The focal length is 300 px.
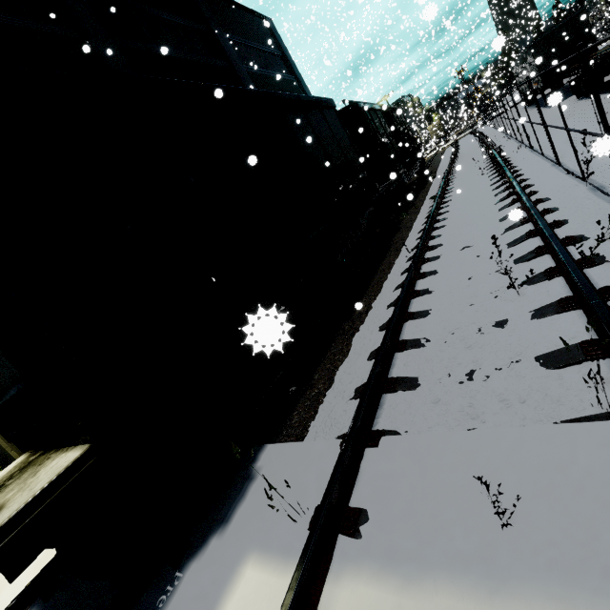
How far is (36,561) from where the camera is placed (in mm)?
4570

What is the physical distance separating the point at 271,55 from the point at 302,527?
2608cm

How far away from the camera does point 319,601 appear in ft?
6.43

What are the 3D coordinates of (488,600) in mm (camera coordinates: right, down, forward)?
(922, 1487, 1532)

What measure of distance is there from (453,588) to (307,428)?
7.81 ft

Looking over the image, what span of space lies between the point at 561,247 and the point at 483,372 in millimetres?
1981

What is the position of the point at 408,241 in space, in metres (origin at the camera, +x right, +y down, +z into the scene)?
(3.10, -1.90, 9.14)

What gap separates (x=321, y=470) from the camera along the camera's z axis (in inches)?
115

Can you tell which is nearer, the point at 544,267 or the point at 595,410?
the point at 595,410

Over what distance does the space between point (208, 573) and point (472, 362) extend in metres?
3.12

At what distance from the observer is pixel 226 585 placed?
2.43 meters

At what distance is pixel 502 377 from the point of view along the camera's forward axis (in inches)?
108

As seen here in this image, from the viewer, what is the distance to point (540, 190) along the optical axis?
6262mm

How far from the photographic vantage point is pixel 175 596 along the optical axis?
2631 millimetres

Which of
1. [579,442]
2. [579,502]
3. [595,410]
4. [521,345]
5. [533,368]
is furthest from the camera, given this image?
[521,345]

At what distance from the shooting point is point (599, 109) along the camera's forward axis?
11.8 feet

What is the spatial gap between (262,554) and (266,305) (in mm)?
3230

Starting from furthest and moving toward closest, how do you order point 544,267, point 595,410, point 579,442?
point 544,267 → point 595,410 → point 579,442

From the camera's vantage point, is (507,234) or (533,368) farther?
(507,234)

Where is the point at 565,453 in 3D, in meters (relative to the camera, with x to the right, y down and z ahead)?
(1.63, 0.92, 1.90)

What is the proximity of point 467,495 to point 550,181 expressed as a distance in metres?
7.18

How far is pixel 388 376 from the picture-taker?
145 inches
